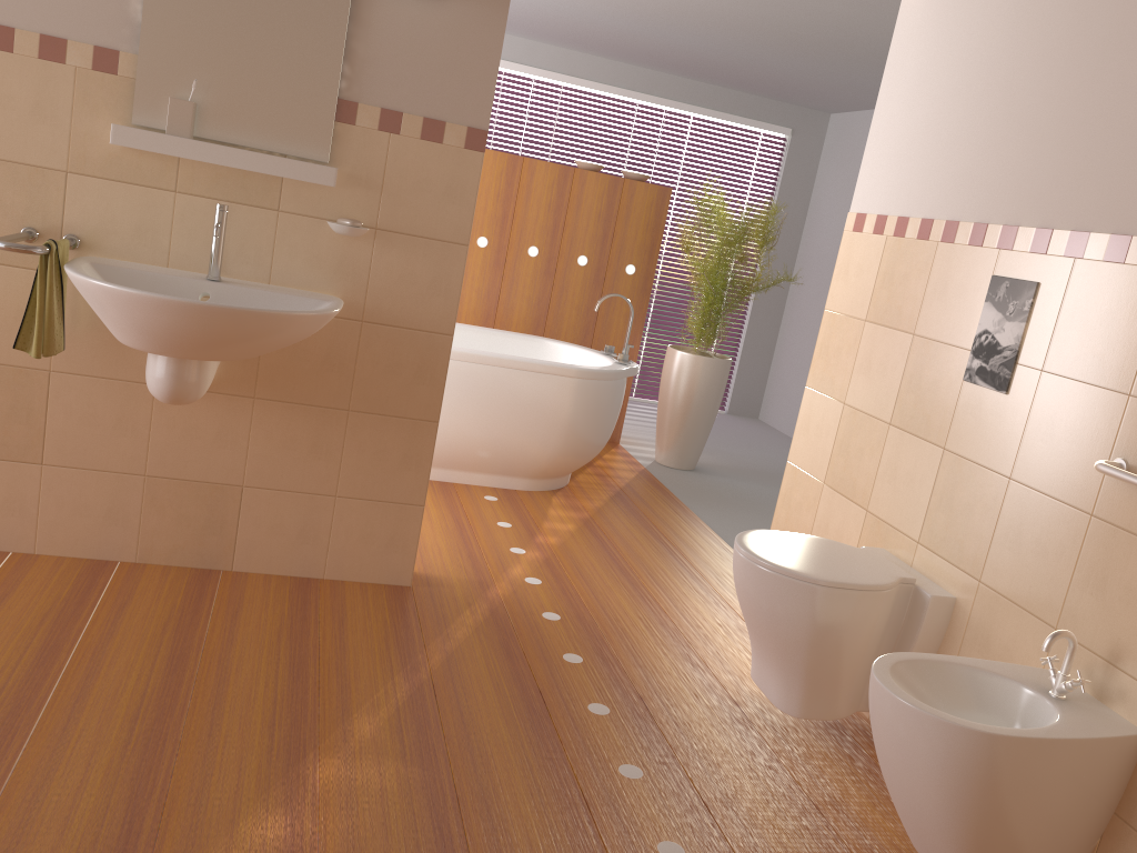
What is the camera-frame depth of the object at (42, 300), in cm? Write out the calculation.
Edges: (67, 240), (32, 357)
Real span across the line of sight ≈ 30.6 cm
Span in the image = √((67 − 32)² + (357 − 240)²) = 122 px
Focal length ≈ 980 px
Depth = focal length × real span / span in the image = 980 × 30.6 / 122 = 245.8 cm
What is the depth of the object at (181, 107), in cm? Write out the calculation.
Edges: (193, 79), (186, 138)
Real span across the line of sight ≈ 15.1 cm
Span in the image = √((193 − 186)² + (138 − 79)²) = 59 px
Depth = focal length × real span / span in the image = 980 × 15.1 / 59 = 250.8 cm
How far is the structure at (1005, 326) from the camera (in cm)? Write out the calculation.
Edges: (1016, 278), (985, 387)
Real span across the line of sight ≈ 28.4 cm
Span in the image = √((1016 − 985)² + (387 − 278)²) = 113 px
Depth = focal length × real span / span in the image = 980 × 28.4 / 113 = 246.3 cm
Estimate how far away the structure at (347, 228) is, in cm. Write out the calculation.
Edges: (327, 224), (368, 229)
Real span across the line of sight ≈ 11.5 cm
Span in the image = √((368 − 327)² + (229 − 224)²) = 41 px
Depth = focal length × real span / span in the image = 980 × 11.5 / 41 = 274.9 cm
